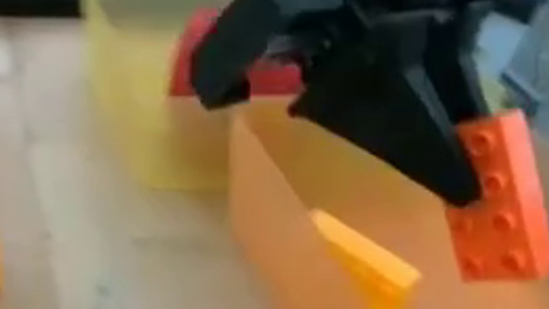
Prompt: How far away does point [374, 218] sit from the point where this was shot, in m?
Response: Roughly 0.442 m.

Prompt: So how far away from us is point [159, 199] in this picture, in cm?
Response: Roughly 40.3 cm.

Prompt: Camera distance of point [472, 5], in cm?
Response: Roughly 32.3 cm.

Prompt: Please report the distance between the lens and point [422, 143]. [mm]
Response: Roughly 284 mm.

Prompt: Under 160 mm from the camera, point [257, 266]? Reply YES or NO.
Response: NO.

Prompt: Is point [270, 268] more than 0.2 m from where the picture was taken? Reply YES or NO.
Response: YES.

